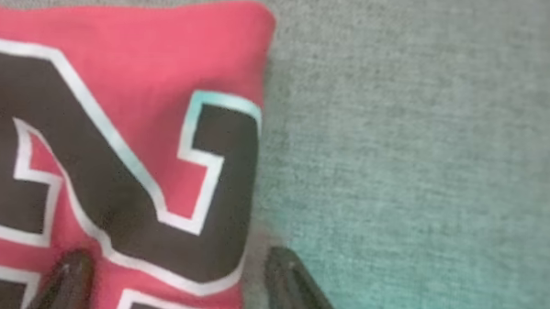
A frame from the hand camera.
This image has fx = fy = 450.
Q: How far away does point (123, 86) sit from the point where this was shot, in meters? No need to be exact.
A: 0.09m
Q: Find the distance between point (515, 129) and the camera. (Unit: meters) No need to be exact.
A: 0.11m
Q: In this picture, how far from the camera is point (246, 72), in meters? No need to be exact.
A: 0.10m
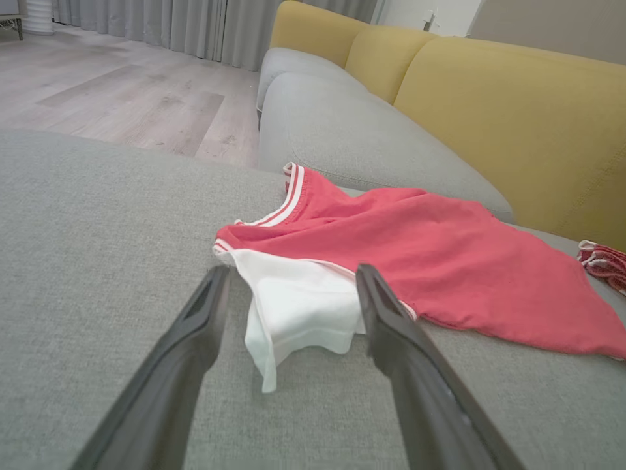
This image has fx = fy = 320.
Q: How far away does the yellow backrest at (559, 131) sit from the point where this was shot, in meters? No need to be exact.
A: 0.75m
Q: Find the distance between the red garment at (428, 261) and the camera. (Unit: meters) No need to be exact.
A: 0.31m
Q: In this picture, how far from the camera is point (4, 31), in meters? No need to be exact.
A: 2.17m
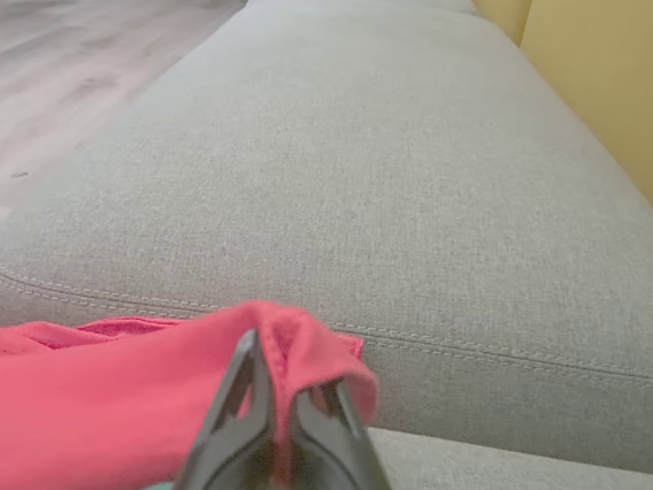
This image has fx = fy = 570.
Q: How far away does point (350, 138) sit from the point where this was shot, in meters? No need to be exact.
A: 0.51m
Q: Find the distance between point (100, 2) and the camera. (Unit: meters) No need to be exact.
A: 2.85m
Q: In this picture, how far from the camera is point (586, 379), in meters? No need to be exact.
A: 0.34m
